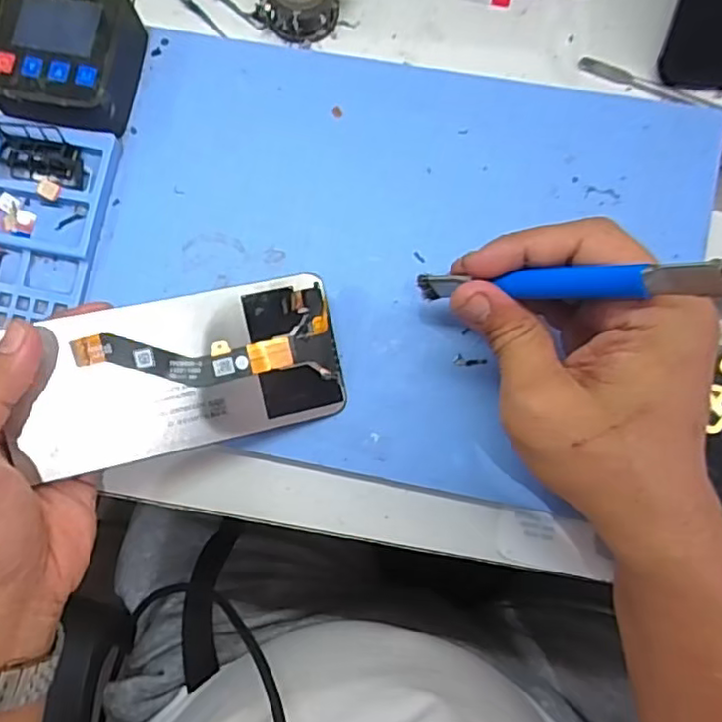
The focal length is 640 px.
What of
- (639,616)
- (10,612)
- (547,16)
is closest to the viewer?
(10,612)

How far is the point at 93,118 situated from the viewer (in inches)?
13.19

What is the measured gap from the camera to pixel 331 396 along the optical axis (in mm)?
323

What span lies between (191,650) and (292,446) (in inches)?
8.09

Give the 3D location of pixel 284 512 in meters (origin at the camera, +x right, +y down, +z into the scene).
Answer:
(-0.040, 0.079, 0.323)

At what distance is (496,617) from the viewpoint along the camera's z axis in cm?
50.4

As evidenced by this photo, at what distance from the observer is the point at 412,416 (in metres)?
0.326

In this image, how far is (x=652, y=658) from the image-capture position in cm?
27.8

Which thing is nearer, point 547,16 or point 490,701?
point 490,701

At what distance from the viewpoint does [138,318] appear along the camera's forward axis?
295 millimetres

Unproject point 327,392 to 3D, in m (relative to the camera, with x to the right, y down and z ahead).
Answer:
(-0.018, 0.017, 0.322)

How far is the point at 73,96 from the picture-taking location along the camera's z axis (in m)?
0.329

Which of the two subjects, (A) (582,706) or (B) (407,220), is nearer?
(B) (407,220)

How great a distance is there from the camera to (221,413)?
30.6 centimetres

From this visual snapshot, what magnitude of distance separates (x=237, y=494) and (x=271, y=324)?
0.296ft

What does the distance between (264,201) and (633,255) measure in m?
0.193

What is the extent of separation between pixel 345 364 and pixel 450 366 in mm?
53

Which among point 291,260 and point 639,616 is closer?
point 639,616

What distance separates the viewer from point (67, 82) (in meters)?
0.331

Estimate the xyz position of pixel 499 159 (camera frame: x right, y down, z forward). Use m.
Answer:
(0.072, -0.106, 0.358)

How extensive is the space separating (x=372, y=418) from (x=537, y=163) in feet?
0.533

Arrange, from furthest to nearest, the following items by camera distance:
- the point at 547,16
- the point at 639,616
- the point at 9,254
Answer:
the point at 547,16 → the point at 9,254 → the point at 639,616

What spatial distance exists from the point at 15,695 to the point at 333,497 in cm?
16.9
